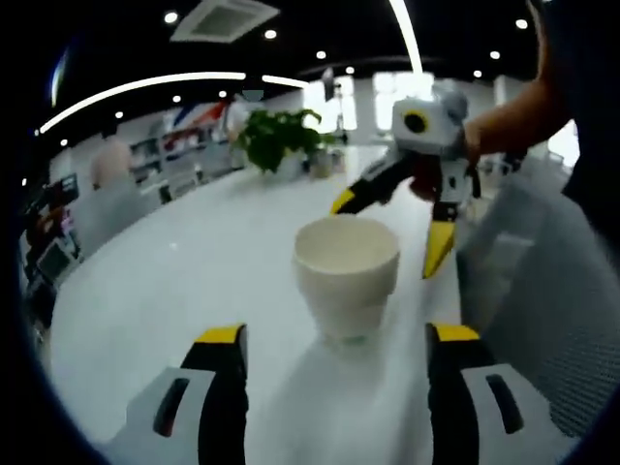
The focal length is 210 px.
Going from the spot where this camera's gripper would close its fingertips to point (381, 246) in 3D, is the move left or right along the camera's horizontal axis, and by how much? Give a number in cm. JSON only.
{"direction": "right", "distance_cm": 3.6}

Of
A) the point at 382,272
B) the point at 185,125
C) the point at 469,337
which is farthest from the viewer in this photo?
the point at 185,125

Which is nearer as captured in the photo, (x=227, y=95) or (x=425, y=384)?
(x=425, y=384)

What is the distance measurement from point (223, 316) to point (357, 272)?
19.6 cm

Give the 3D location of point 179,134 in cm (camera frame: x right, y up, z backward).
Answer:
(-373.8, 258.1, -358.8)

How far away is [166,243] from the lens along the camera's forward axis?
1.347 ft

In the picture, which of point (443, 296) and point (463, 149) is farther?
point (443, 296)

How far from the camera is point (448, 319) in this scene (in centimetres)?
18.7

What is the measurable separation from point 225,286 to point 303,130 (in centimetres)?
60.8

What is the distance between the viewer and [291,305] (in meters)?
0.232

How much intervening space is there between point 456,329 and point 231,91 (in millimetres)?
6919

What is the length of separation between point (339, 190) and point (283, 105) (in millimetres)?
6635

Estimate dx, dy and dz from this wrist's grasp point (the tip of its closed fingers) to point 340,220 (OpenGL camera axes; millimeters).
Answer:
(10, 64, -34)

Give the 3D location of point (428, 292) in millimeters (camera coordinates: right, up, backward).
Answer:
(119, -65, -227)

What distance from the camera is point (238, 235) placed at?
40.3 centimetres

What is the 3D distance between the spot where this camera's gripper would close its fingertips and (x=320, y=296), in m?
0.015

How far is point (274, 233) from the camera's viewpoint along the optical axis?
395mm

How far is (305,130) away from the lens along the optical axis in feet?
2.192

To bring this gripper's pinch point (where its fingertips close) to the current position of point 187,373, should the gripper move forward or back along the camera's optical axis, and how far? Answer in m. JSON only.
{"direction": "back", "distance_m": 0.070}

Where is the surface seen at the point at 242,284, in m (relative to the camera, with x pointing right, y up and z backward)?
(-0.125, -0.065, -0.270)

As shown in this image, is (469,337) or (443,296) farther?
(443,296)

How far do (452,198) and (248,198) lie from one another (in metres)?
0.615

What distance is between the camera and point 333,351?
0.175 meters

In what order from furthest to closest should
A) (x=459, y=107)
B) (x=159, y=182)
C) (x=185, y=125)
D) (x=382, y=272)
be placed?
1. (x=185, y=125)
2. (x=159, y=182)
3. (x=459, y=107)
4. (x=382, y=272)

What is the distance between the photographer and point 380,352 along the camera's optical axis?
16.9 centimetres

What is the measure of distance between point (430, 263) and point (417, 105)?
15.0 cm

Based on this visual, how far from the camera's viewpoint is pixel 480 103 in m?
3.200
